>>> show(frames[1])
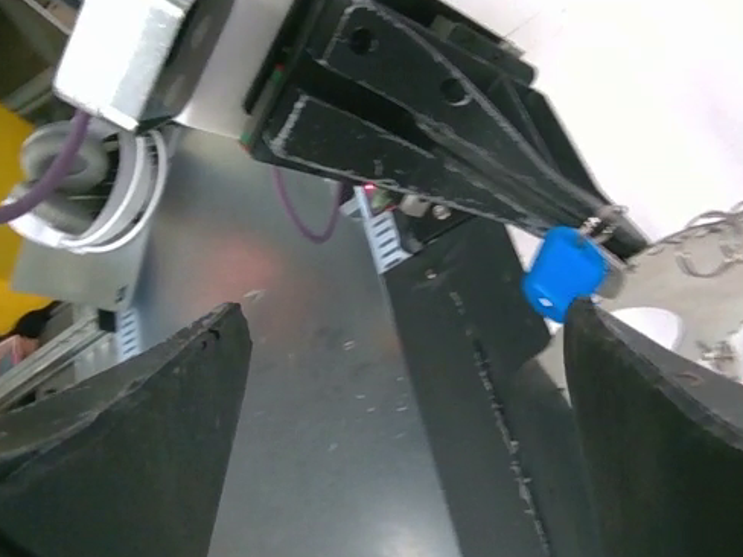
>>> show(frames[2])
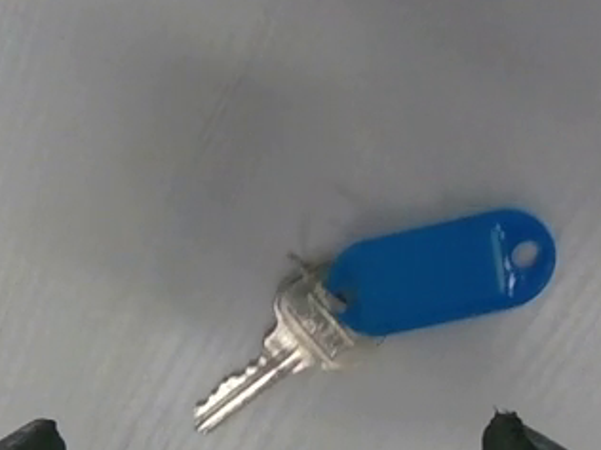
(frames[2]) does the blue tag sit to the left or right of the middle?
right
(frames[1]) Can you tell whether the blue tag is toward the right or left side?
right
